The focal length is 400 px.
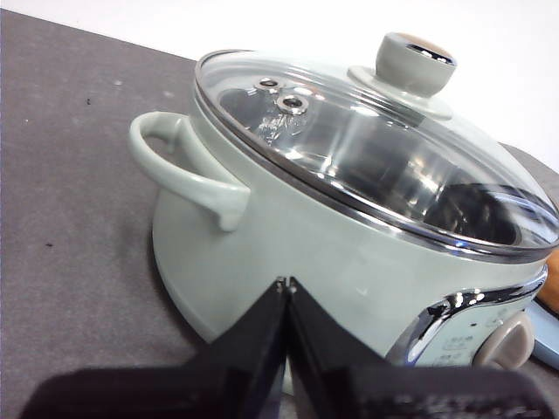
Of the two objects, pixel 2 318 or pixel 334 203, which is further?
pixel 2 318

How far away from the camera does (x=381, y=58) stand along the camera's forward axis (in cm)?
23.7

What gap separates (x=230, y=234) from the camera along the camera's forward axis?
0.648 feet

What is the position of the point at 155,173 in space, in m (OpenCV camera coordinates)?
(-0.058, -0.016, 0.176)

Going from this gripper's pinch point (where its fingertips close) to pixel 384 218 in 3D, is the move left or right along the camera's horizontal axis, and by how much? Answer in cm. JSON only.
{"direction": "right", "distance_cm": 4.2}

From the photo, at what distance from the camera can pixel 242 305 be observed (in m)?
0.206

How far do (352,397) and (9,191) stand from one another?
0.325 metres

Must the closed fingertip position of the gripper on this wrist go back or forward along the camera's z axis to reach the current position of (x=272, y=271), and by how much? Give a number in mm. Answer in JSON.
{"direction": "forward", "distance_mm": 59}

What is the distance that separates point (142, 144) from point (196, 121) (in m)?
0.037

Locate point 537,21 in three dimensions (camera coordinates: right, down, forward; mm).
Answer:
(529, -398, 834)

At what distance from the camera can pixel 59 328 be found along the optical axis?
22.3 centimetres

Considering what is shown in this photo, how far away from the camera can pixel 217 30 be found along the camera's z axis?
723 millimetres

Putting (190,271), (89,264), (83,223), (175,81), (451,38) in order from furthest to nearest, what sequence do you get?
(451,38)
(175,81)
(83,223)
(89,264)
(190,271)

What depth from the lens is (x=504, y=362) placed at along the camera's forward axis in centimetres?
23.8

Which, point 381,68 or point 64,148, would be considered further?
point 64,148

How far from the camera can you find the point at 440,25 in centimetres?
80.4

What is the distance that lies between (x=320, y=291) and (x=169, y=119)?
119 millimetres

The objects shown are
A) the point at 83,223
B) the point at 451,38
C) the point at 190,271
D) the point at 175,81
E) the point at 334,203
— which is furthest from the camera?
the point at 451,38

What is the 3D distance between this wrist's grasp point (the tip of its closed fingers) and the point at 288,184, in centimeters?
5.6

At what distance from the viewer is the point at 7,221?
0.271 metres

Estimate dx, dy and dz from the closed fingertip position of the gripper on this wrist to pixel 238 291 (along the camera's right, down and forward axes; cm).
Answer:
(-2.4, 1.6, 7.2)

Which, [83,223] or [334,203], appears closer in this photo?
[334,203]

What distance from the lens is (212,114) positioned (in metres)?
0.195

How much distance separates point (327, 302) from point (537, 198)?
17.4cm

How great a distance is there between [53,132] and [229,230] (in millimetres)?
280

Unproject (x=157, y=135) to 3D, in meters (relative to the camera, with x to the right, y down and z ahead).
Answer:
(-0.066, -0.038, 0.205)

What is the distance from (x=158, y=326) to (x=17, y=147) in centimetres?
21.6
